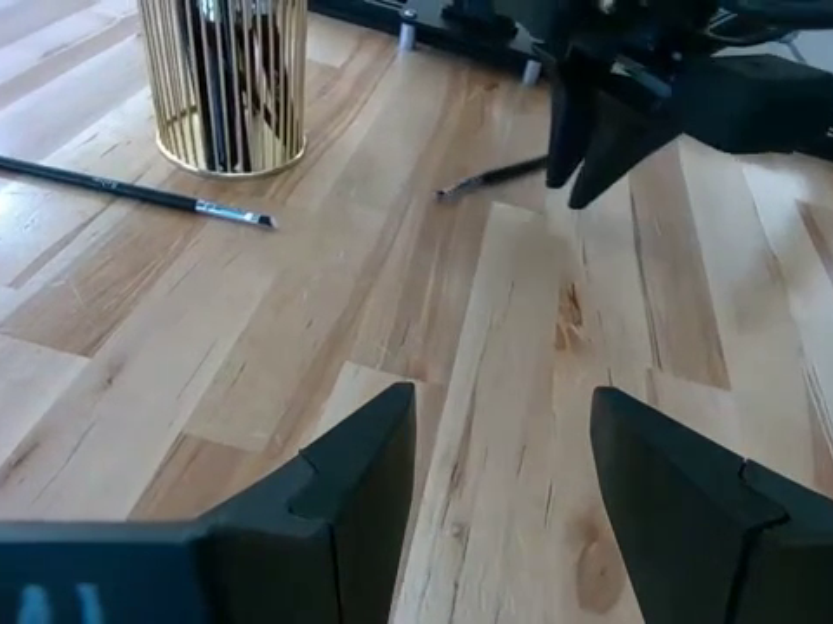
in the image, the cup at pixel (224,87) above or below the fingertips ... above
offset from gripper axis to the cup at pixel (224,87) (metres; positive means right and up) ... -0.128, 0.068
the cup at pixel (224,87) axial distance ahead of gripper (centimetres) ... 19.8
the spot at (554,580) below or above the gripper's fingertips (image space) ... below
